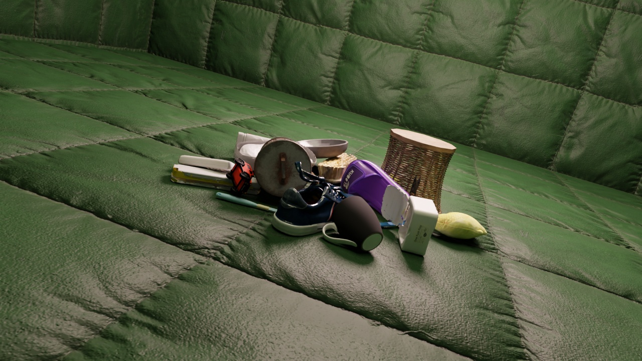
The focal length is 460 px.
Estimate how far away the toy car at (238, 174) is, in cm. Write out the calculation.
Opposite edges: (248, 164), (233, 192)
Actual size across the line of sight: about 7.3 cm
Size in pixels = sqrt((248 - 233)^2 + (192 - 164)^2) = 32 px
Depth = focal length * actual size / size in pixels = 460 * 7.3 / 32 = 104.9 cm
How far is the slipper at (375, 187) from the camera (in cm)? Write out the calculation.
Opposite edges: (346, 168), (405, 208)
Actual size across the line of sight: about 18.9 cm
Size in pixels = sqrt((405 - 346)^2 + (208 - 168)^2) = 71 px
Depth = focal length * actual size / size in pixels = 460 * 18.9 / 71 = 122.5 cm
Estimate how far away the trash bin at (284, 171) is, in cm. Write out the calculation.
Opposite edges: (294, 140), (271, 194)
Actual size across the line of sight: about 14.3 cm
Size in pixels = sqrt((294 - 271)^2 + (194 - 140)^2) = 59 px
Depth = focal length * actual size / size in pixels = 460 * 14.3 / 59 = 111.5 cm
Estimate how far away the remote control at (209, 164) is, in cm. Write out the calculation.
Opposite edges: (179, 157), (232, 167)
Actual size across the line of sight: about 13.3 cm
Size in pixels = sqrt((232 - 179)^2 + (167 - 157)^2) = 54 px
Depth = focal length * actual size / size in pixels = 460 * 13.3 / 54 = 113.3 cm
